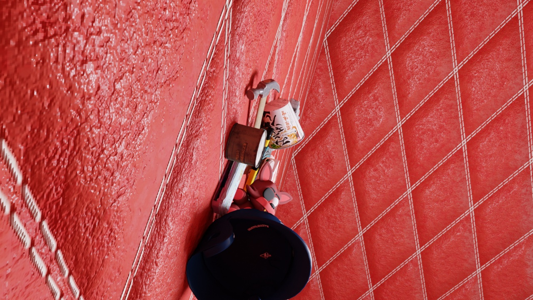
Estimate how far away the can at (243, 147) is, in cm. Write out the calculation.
Endpoints: (249, 126), (240, 162)
True span ≈ 8.8 cm
Span in the image = √((249 − 240)² + (162 − 126)²) = 37 px
Focal length ≈ 380 px
Depth = focal length × true span / span in the image = 380 × 8.8 / 37 = 90.4 cm
